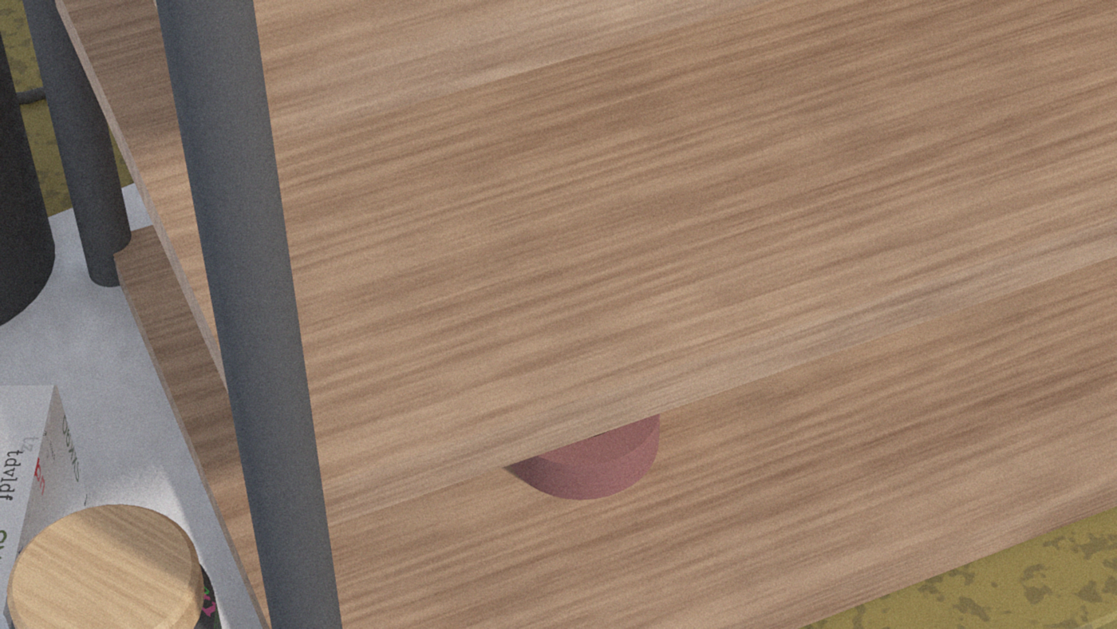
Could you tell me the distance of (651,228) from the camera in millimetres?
619

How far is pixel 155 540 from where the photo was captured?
0.609m

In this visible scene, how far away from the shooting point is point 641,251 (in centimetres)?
61.2

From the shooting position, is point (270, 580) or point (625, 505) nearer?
point (270, 580)

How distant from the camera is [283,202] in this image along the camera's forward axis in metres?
0.628

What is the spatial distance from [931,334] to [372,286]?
0.264 metres

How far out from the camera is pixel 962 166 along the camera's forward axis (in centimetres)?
63.7

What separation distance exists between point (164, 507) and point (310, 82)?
32.8cm

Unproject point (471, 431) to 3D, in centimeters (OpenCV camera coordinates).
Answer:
(-2.4, 3.2, 56.4)

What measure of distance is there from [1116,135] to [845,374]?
158mm

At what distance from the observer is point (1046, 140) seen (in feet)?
2.118

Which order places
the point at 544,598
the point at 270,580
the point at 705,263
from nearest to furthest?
1. the point at 270,580
2. the point at 705,263
3. the point at 544,598

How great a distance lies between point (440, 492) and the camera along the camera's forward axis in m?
0.728

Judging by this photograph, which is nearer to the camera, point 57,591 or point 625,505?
point 57,591

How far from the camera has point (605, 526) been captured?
717 millimetres

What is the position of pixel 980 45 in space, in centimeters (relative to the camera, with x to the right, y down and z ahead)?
(13.9, -8.9, 67.8)

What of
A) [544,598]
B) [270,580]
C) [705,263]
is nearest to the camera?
[270,580]

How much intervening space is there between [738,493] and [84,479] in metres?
0.239

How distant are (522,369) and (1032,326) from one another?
27.8cm

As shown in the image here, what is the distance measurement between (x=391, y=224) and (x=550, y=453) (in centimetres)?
13.0

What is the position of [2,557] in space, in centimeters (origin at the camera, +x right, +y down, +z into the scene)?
(-17.7, 7.7, 65.5)

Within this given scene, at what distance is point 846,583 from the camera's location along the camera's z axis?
0.701 metres
